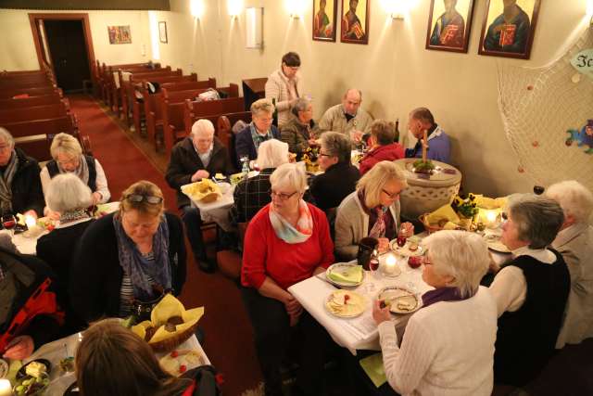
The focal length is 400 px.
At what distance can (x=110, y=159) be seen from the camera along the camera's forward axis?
7012 millimetres

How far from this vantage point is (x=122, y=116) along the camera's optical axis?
33.1 ft

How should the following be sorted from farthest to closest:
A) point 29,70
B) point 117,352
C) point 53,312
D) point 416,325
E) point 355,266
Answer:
point 29,70, point 355,266, point 53,312, point 416,325, point 117,352

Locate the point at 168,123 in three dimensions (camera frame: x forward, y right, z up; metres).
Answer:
(6.51, -2.11, 1.22)

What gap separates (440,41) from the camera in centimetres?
420

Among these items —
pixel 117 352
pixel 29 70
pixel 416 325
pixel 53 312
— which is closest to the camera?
pixel 117 352

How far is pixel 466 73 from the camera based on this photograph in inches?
159

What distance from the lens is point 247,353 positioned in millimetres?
2922

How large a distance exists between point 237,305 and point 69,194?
1.60 m

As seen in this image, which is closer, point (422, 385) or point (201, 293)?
point (422, 385)

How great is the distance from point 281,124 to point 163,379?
440 cm

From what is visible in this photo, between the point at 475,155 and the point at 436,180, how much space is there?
118cm

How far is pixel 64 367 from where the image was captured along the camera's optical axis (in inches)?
67.1

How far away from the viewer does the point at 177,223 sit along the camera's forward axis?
92.8 inches

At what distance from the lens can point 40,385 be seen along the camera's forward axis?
1612mm

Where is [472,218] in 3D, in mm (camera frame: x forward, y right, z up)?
(2979, 1321, -153)

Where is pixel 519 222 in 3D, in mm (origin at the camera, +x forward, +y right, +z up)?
(2008, 1130, -122)

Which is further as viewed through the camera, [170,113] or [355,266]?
[170,113]

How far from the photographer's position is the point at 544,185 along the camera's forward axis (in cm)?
357

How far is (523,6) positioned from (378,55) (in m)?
1.88

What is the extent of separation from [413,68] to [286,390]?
3721mm

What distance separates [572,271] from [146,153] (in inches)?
264

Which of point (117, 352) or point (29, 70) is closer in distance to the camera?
point (117, 352)
